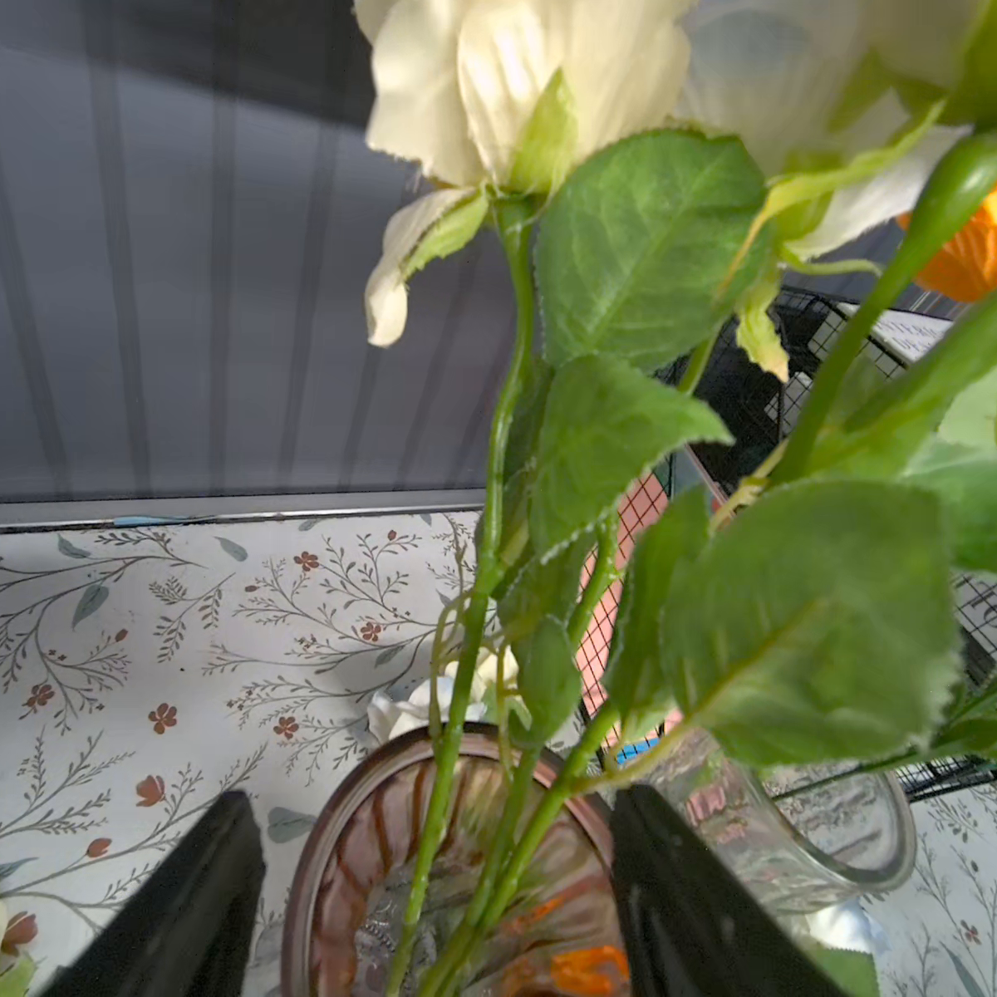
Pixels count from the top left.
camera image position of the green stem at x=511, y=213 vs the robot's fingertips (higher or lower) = higher
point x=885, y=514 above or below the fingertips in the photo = above
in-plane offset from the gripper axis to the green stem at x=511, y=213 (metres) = right: 0.018 / up: 0.085
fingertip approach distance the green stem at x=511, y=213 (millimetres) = 77
